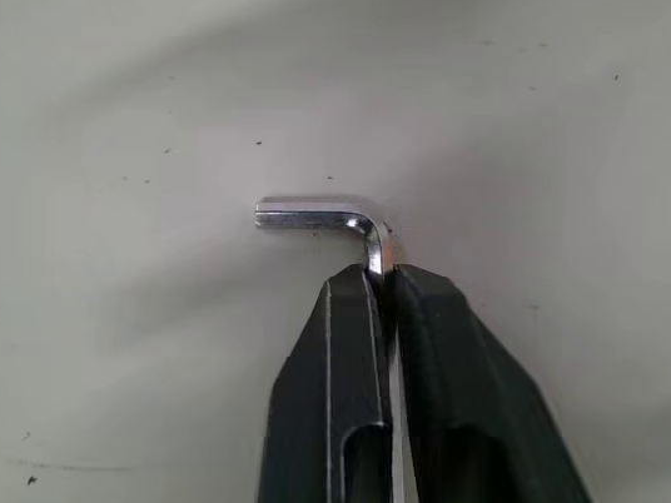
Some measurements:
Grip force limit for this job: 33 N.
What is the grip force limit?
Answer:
The grip force limit is 33 N.
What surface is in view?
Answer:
A pale, whitish surface with dark specks.
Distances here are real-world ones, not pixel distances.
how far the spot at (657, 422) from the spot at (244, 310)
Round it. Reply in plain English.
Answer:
About 8 centimeters, straight-line.
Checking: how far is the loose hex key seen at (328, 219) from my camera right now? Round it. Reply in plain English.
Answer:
Estimated at 10 centimeters.
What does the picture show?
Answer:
Black gripper fingers are closed around or just above a shiny, L-shaped metal hex key on a pale surface.
